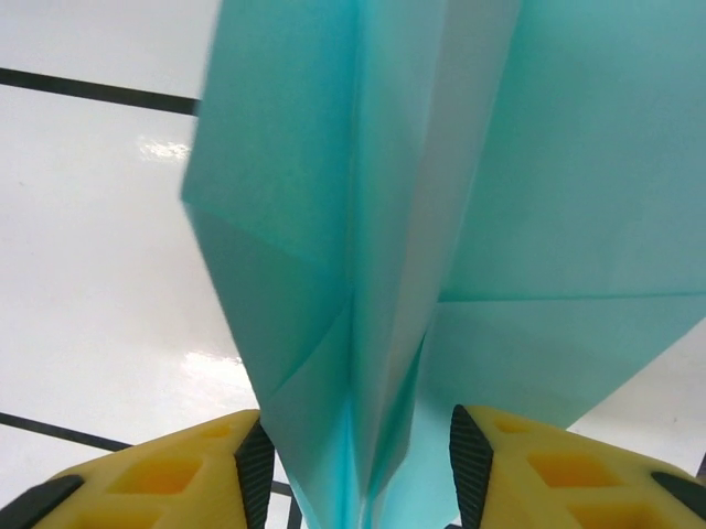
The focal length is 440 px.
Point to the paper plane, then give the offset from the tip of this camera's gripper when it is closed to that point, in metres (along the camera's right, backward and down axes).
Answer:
(331, 220), offset (-0.007, -0.002, -0.045)

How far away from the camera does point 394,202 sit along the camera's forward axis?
0.09 m

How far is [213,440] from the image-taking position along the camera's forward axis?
7.5 centimetres

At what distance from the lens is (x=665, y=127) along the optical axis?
0.289 feet

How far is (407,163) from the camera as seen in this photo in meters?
0.09

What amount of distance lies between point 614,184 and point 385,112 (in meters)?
0.05

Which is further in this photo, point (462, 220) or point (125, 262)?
point (125, 262)

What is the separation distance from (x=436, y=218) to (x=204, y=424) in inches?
2.43

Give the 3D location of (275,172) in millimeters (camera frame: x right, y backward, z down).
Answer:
(-17, -94, -21)

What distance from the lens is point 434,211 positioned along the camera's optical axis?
92 millimetres

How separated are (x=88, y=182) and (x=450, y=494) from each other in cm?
12.4

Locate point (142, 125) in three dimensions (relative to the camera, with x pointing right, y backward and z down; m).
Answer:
(-0.053, -0.109, -0.036)

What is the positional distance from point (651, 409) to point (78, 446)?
0.527 ft

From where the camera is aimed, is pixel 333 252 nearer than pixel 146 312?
Yes

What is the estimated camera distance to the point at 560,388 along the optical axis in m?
0.10

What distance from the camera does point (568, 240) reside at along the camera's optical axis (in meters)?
0.09

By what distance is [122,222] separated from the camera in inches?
4.52
